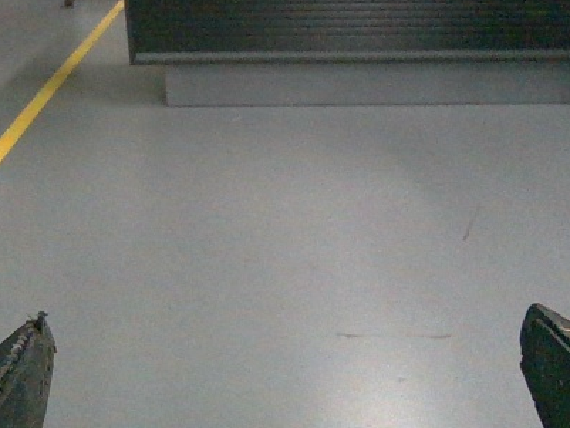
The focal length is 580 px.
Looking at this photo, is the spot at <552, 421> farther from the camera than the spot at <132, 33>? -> no
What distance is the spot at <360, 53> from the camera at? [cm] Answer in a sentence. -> The spot at <360, 53> has a depth from the camera of 165.0 cm.
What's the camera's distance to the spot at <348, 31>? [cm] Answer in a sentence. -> From the look of it, the spot at <348, 31> is 161.8 cm from the camera.
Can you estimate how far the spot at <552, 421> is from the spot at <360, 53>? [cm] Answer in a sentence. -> The direct distance between the spot at <360, 53> and the spot at <552, 421> works out to 164.0 cm.
